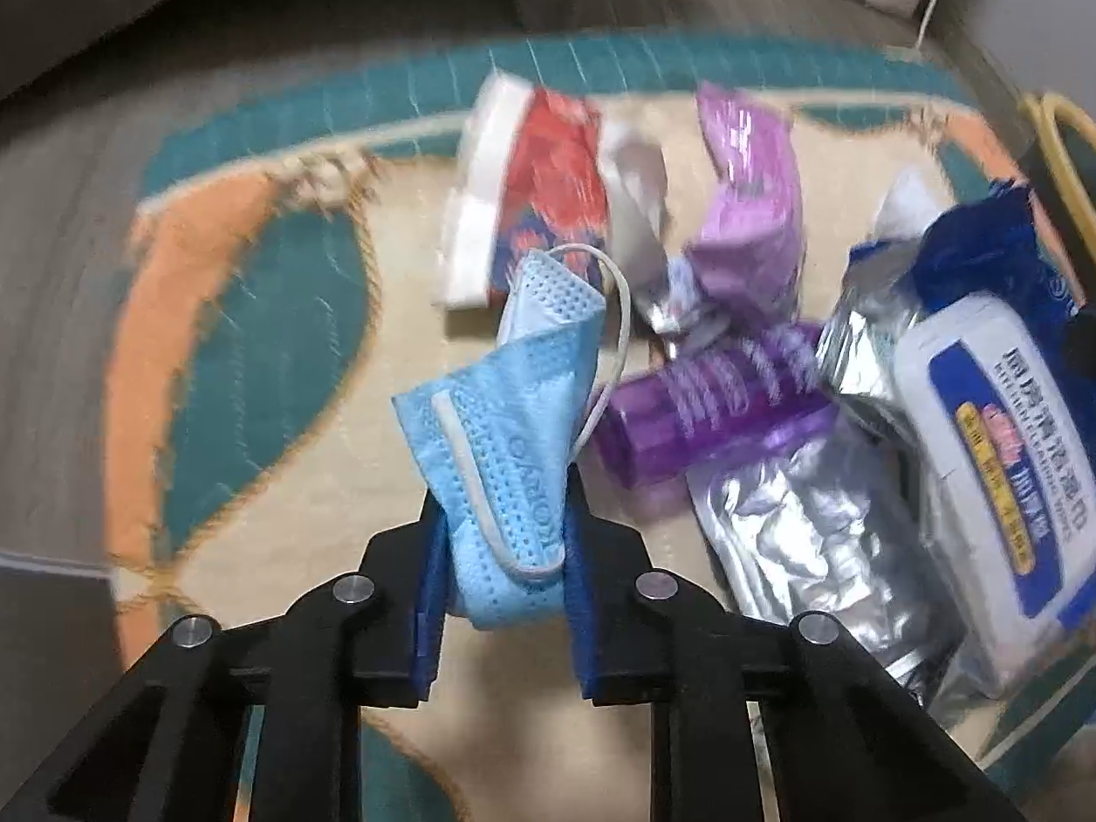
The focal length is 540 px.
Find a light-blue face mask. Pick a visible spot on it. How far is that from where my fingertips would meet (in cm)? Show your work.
Where the fingertips would meet: at (507, 494), depth ≈ 13.1 cm
Light-blue face mask: at (495, 433), depth ≈ 10.0 cm
Forward = object depth - fingertip depth = 10.0 - 13.1 = -3.1 cm
Right of the fingertips ≈ -0.2 cm
Down from the fingertips ≈ -2.0 cm
Straight-line distance = sqrt(forward^2 + right^2 + down^2) = sqrt((-3.1)^2 + (-0.2)^2 + (-2.0)^2) = 3.7 cm
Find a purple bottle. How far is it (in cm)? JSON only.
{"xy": [679, 413], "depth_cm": 14.3}
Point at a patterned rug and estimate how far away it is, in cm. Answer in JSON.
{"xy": [277, 315], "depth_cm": 18.5}
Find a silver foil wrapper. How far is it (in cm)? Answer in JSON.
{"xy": [814, 527], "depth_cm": 13.8}
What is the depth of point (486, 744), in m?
0.131
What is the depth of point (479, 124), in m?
0.190
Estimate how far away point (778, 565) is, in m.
0.136
